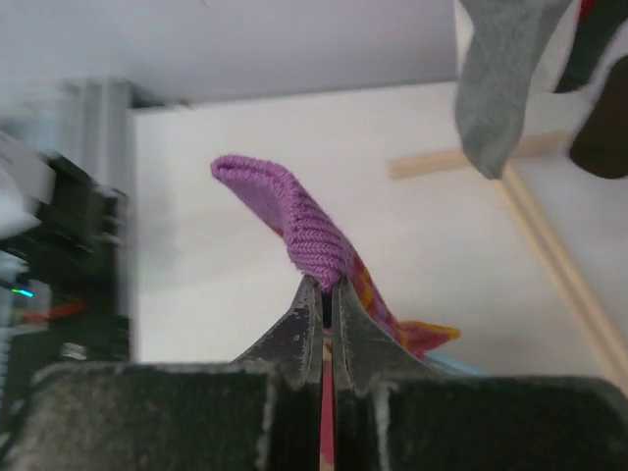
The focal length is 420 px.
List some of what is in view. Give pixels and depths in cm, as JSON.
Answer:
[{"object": "grey sock", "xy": [497, 88], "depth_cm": 23.9}]

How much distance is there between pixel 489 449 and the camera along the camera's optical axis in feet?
0.096

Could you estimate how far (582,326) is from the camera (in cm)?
46.1

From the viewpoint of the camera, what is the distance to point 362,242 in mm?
509

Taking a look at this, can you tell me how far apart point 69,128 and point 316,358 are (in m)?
0.618

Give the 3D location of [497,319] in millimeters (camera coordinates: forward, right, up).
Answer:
(463, 205, -94)

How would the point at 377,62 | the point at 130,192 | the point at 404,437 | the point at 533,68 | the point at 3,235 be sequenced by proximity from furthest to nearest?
1. the point at 377,62
2. the point at 130,192
3. the point at 3,235
4. the point at 533,68
5. the point at 404,437

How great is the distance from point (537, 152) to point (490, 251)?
19.5 centimetres

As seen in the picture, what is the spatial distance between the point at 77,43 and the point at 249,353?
63.1 cm

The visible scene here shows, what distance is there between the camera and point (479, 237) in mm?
518

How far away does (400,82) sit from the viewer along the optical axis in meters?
0.715

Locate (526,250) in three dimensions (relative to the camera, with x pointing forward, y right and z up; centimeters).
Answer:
(51.2, 26.4, -1.9)

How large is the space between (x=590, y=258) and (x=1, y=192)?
1.969 feet

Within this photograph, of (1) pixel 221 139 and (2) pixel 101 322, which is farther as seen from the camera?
(1) pixel 221 139

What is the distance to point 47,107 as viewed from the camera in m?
0.594

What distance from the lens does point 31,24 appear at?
0.534 m

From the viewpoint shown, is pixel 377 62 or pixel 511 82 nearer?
pixel 511 82

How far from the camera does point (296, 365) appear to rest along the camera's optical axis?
7.6cm
